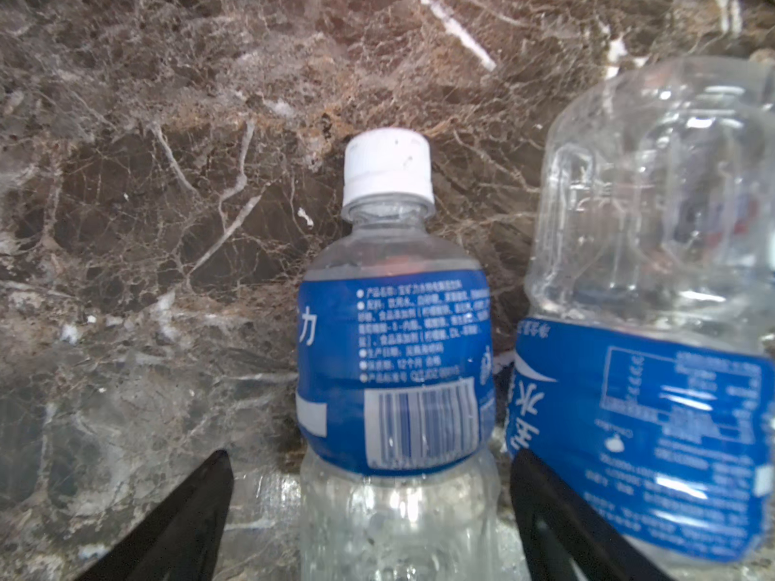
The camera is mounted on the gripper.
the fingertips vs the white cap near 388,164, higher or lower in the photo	Lower.
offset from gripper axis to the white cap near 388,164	Right by 0.8 cm, then up by 7.2 cm.
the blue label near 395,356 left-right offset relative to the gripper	Right by 0.7 cm.
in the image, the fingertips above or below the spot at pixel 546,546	Above.
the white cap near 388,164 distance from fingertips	8.5 cm.
